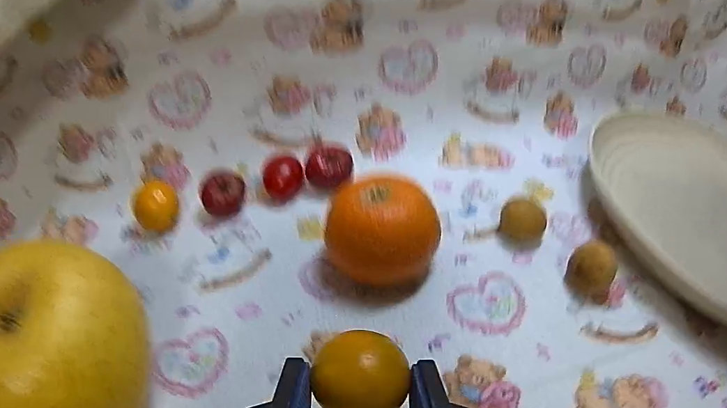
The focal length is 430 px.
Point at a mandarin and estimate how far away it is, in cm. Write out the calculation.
Location: (381, 228)
Edges: (323, 232), (440, 232)
Span in the image = 440 - 323 = 117 px
Actual span ≈ 5.0 cm
Depth = focal length · actual span / span in the image = 430 · 5.0 / 117 = 18.4 cm
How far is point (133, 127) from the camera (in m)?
0.217
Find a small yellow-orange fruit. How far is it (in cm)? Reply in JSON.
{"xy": [360, 385], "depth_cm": 11.2}
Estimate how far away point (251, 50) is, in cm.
20.5
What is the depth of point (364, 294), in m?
0.191
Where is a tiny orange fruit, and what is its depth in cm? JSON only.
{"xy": [155, 204], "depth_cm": 21.2}
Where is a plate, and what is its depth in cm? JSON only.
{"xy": [705, 221], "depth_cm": 20.4}
